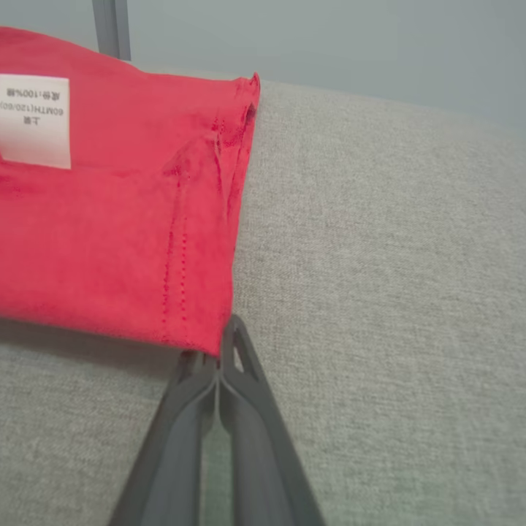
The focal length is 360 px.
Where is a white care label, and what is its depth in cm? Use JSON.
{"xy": [30, 96], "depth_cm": 12.2}
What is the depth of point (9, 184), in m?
0.14
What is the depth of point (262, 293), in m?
0.13
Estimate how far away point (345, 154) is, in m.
0.21
